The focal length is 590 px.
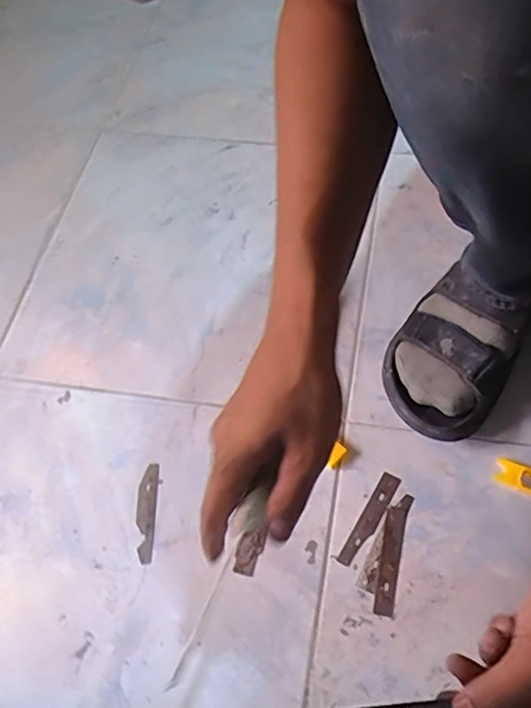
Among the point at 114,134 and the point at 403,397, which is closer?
the point at 403,397

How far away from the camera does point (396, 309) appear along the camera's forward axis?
0.650m

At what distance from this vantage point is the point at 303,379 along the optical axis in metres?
0.348

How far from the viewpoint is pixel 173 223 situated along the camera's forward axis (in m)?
0.742

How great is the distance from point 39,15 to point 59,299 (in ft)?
1.751

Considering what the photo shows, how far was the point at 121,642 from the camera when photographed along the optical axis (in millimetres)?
505

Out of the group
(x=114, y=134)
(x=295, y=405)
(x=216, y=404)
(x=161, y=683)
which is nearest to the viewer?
(x=295, y=405)

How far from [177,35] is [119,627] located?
2.716 ft

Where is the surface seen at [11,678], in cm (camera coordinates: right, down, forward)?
(-21.6, 27.7, 50.2)

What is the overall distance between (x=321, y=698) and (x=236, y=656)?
7.8cm

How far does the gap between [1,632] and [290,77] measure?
1.686 feet

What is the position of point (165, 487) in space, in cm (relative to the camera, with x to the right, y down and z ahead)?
(-9.5, 12.9, 56.9)

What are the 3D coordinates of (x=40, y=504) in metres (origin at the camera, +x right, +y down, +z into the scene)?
(-0.215, 0.146, 0.573)

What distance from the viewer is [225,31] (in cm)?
92.3

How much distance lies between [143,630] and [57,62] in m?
0.796

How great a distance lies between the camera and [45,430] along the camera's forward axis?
2.028 ft

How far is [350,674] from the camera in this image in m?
0.469

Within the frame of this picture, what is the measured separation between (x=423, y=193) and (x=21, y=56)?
0.633 metres

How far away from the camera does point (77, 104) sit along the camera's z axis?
870 millimetres

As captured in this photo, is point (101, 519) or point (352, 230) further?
point (101, 519)

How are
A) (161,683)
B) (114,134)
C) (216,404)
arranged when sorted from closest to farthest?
(161,683), (216,404), (114,134)

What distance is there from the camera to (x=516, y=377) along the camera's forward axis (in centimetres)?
58.4

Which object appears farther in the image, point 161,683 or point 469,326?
point 469,326
